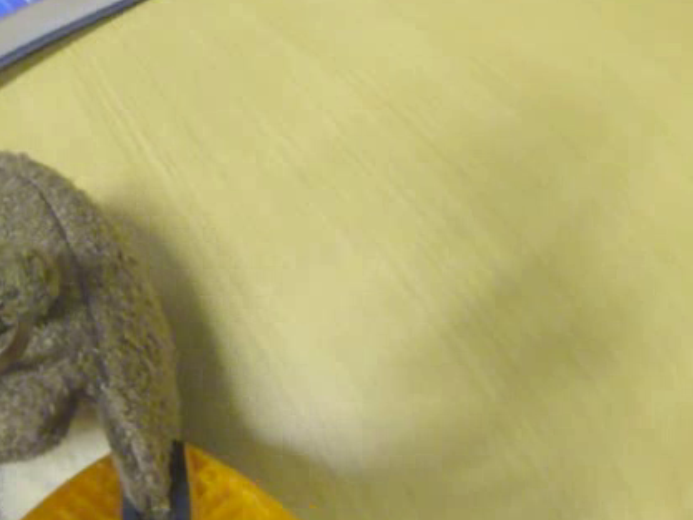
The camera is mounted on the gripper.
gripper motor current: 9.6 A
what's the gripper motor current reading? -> The gripper motor current is 9.6 A.
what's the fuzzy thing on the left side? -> looks like a plush toy
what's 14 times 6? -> 14 times 6 is 84.
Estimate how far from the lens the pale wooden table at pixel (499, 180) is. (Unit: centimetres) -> 24.6 centimetres
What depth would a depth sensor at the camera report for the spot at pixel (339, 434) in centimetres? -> 20.2 centimetres
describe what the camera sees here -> A fuzzy grey-brown object, likely a plush toy, sits at the left of a pale yellowish wood-grain surface, with part of an orange object at the bottom and a blue-and-grey item in the top left corner.
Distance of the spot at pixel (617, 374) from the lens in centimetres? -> 20.7 centimetres
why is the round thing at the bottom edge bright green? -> it's not green, it's orange
